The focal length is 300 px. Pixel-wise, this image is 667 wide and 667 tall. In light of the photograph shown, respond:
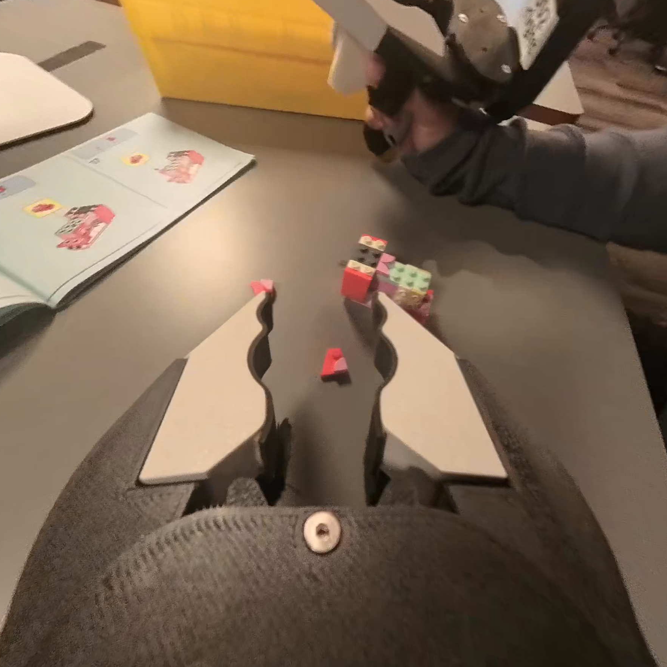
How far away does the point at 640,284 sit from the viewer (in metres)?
1.297

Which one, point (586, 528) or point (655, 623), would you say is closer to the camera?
point (586, 528)

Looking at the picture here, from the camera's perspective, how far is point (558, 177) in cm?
24.9

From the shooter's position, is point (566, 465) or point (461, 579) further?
point (566, 465)

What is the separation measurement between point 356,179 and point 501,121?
4.82 inches

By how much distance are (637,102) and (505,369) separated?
3.527 meters

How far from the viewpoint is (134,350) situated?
0.553 feet

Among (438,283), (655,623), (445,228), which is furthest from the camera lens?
(445,228)

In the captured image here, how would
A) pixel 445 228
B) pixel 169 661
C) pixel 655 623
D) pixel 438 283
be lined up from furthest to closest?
pixel 445 228, pixel 438 283, pixel 655 623, pixel 169 661

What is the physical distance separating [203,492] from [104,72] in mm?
462

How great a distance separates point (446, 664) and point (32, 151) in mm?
379

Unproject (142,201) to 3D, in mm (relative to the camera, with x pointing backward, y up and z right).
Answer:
(-225, 102, -146)

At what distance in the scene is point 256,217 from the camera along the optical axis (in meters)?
0.235

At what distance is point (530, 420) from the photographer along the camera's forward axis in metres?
0.183

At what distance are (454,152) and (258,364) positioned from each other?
24.3 centimetres

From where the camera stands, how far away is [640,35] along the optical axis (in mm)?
2973

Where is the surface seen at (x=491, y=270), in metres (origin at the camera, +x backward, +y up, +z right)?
(-0.243, 0.051, 0.126)

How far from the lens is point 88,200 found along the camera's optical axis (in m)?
0.217

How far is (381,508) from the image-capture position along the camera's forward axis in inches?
2.17

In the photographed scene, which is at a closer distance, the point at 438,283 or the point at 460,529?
the point at 460,529

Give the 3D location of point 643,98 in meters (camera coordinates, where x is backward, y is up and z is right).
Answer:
(-2.365, 1.836, 2.412)

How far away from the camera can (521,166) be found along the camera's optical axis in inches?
9.71

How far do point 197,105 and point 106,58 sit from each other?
0.142 m
